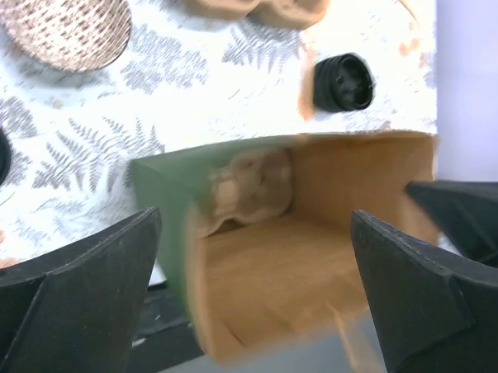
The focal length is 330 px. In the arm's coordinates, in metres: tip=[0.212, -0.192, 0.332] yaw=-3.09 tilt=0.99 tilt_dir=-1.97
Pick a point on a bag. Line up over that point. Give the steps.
Bag: pixel (256, 255)
Going straight down, the gripper lands at: (123, 187)
Offset right in the picture ~ 0.114 m
Offset up in the picture ~ -0.073 m
Picture right, in the arm's axes = (cos(yaw), sin(yaw)) = (cos(-3.09), sin(-3.09)) = (-0.999, -0.052)
Picture up, in the arm's axes = (-sin(yaw), cos(yaw)) = (0.052, -0.999)
Move = offset right * picture right + offset up * picture up = 0.114 * (-0.999, -0.052) + (-0.073) * (0.052, -0.999) = (-0.118, 0.067) m
Goal = tip + move = (0.212, -0.192) + (-0.118, 0.067) = (0.094, -0.125) m
Distance to move = sqrt((-0.118)**2 + 0.067**2) = 0.136 m
Lined up already (within 0.02 m)? 0.136 >= 0.02, so no
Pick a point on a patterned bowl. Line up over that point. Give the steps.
Patterned bowl: pixel (70, 22)
Going straight down, the gripper lands at: (123, 187)
Offset right in the picture ~ -0.059 m
Offset up in the picture ~ 0.187 m
Picture right, in the arm's axes = (cos(yaw), sin(yaw)) = (cos(-3.09), sin(-3.09)) = (-0.999, -0.052)
Picture up, in the arm's axes = (-sin(yaw), cos(yaw)) = (0.052, -0.999)
Move = offset right * picture right + offset up * picture up = -0.059 * (-0.999, -0.052) + 0.187 * (0.052, -0.999) = (0.069, -0.184) m
Goal = tip + move = (0.212, -0.192) + (0.069, -0.184) = (0.281, -0.376) m
Distance to move = sqrt(0.069**2 + (-0.184)**2) = 0.197 m
Lined up already (within 0.02 m)? 0.197 >= 0.02, so no
